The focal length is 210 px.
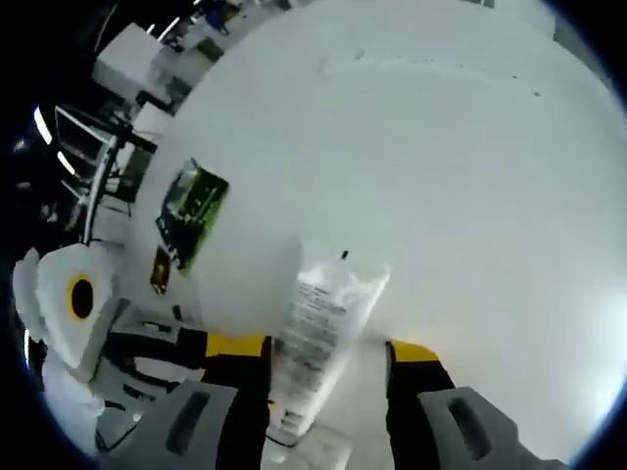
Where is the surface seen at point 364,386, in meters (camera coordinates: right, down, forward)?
(0.026, 0.095, 0.115)

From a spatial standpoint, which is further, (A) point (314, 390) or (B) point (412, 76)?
(B) point (412, 76)

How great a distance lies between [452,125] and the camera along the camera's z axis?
0.408ft

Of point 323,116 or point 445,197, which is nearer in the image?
point 445,197

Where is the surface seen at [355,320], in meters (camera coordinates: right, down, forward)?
(0.018, 0.046, 0.121)

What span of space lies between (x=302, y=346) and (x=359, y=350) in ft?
0.120

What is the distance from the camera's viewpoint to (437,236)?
0.388 feet

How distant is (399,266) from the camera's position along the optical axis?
0.405 ft

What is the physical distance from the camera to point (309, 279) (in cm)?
12.9

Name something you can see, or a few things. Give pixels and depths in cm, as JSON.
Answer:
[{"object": "white table", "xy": [470, 148], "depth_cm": 11.7}, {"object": "green packet", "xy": [193, 211], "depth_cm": 20.7}, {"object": "white tube", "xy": [319, 333], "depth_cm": 12.1}]

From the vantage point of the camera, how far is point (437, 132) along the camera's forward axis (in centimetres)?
12.8

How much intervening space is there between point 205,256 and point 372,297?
0.165 metres

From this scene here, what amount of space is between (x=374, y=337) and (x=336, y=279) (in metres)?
0.045

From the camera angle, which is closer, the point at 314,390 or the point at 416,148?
the point at 314,390

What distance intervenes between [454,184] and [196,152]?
1.042 feet

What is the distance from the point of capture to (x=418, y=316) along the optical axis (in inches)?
4.48

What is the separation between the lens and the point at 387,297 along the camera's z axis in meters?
0.123

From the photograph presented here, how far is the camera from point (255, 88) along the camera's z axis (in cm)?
22.5
